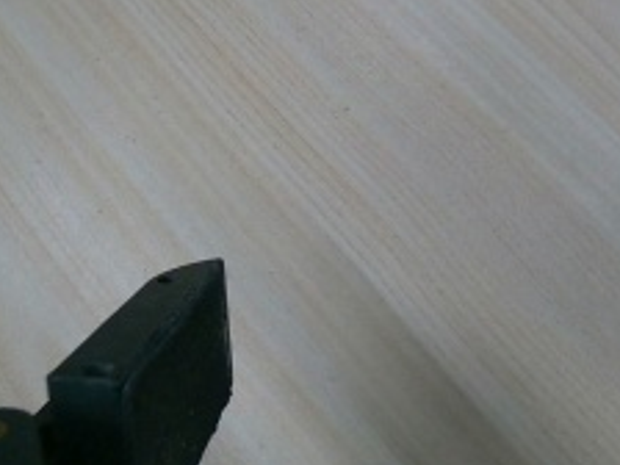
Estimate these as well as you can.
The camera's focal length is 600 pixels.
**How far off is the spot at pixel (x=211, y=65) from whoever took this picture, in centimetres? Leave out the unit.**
17.3

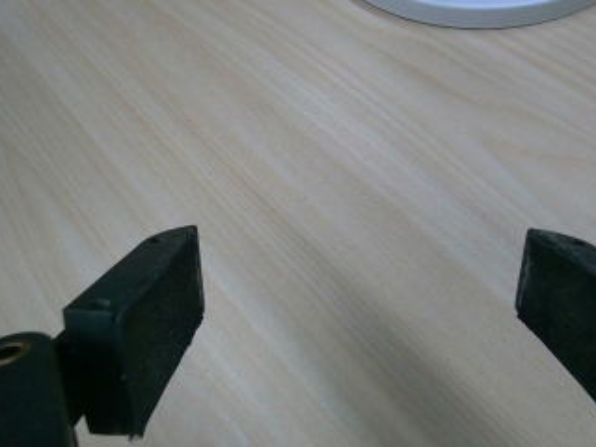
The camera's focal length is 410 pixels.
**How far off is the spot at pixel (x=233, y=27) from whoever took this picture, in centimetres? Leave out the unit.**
23.6

